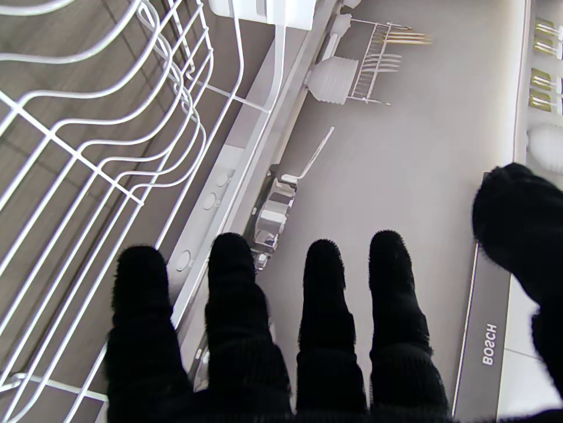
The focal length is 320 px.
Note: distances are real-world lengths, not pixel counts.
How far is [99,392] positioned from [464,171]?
556 millimetres

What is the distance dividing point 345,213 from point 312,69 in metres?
0.28

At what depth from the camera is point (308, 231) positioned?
445 mm

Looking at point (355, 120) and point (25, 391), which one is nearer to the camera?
point (25, 391)

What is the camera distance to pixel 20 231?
0.22m

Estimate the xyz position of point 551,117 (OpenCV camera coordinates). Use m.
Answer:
(0.464, -0.161, 0.522)

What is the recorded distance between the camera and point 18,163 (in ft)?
0.67

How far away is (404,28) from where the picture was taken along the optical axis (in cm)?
62.3

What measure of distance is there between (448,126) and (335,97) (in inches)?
7.65

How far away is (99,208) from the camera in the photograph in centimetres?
28.8

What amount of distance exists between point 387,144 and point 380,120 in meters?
0.05

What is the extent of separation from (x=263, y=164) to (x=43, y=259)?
0.29 m

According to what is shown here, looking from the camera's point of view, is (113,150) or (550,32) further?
(550,32)

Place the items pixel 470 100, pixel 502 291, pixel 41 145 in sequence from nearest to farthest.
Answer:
pixel 41 145 → pixel 502 291 → pixel 470 100

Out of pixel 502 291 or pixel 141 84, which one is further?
pixel 502 291

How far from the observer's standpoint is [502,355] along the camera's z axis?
36.7cm

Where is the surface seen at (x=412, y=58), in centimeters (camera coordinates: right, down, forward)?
(24.6, -28.6, 58.8)

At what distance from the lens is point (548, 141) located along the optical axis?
1.646 feet

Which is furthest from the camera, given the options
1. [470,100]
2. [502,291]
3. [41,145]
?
[470,100]

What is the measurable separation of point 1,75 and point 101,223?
14.6 cm

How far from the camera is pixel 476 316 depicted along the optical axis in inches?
15.18

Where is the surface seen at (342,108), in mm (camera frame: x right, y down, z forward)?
(104, -172, 537)

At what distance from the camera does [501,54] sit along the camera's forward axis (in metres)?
0.58
